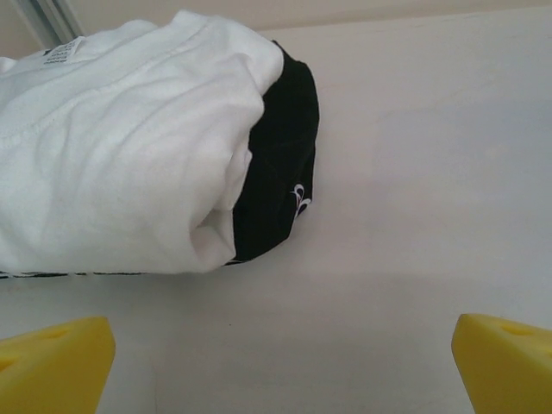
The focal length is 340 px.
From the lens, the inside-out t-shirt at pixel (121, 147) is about 127 mm away.
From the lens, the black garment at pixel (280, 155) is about 187 mm away.
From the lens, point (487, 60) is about 297 mm away.
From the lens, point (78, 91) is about 151 mm away.
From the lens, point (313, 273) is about 181 mm away.
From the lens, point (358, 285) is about 173 mm away.
